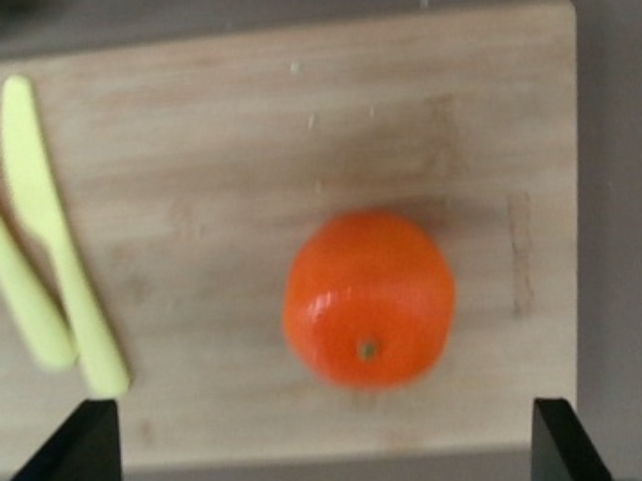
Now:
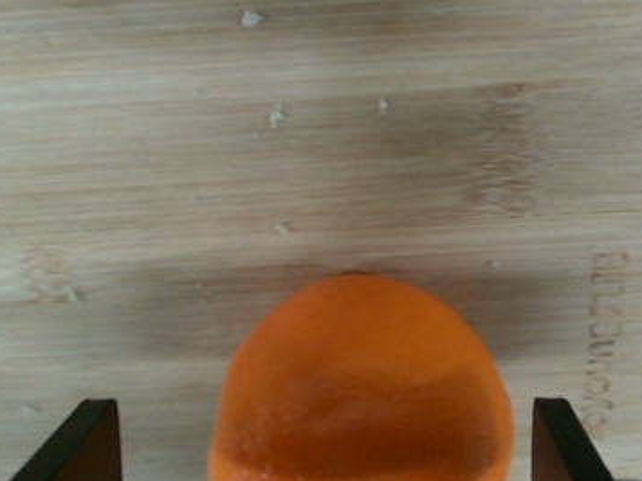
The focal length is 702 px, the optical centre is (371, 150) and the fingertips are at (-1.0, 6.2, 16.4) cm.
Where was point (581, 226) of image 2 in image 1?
[497, 177]
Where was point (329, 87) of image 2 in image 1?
[340, 102]
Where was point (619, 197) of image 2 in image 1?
[518, 159]
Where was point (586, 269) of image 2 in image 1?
[504, 204]
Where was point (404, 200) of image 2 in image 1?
[389, 165]
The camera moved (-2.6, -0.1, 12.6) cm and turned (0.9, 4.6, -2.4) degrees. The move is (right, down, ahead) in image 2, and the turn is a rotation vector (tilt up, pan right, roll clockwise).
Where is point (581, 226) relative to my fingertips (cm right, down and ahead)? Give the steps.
Same point in image 1: (497, 177)
Lens distortion: small
With the camera's turn undone = (497, 177) rotated by (-0.9, -4.6, 2.4) degrees = (438, 192)
Shift in x = 438 - 581 = -143 px
Pixels from centre = 438 - 371 = 67 px
Depth = (focal length * move right - pixels from centre * move ahead) / shift = (702 * (-2.6) - 67 * 12.6) / (-143) = (-1825.2 - 844.2) / (-143) = -2669.4 / (-143) = 18.7 cm
Right of the camera = (x - centre x) * depth / focal length = (581 - 371) * 18.7 / 702 = 5.6 cm
Down from the camera = (y - centre y) * depth / focal length = (226 - 150) * 18.7 / 702 = 2.0 cm
Offset = (right, down, depth) - fingertips = (5.6, 2.0, 18.7) - (-1.0, 6.2, 16.4) = (6.6, -4.2, 2.3) cm
Between the fingers? no
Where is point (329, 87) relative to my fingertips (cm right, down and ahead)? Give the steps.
Same point in image 1: (340, 102)
Lens distortion: small
With the camera's turn undone = (340, 102) rotated by (-0.9, -4.6, 2.4) degrees = (285, 110)
Shift in x = 285 - 329 = -44 px
Pixels from centre = 285 - 371 = -86 px
Depth = (focal length * move right - pixels from centre * move ahead) / shift = (702 * (-2.6) - (-86) * 12.6) / (-44) = (-1825.2 - (-1083.6)) / (-44) = -741.6 / (-44) = 16.9 cm
Right of the camera = (x - centre x) * depth / focal length = (329 - 371) * 16.9 / 702 = -1.0 cm
Down from the camera = (y - centre y) * depth / focal length = (87 - 150) * 16.9 / 702 = -1.5 cm
Offset = (right, down, depth) - fingertips = (-1.0, -1.5, 16.9) - (-1.0, 6.2, 16.4) = (0.0, -7.7, 0.5) cm
Between the fingers? no
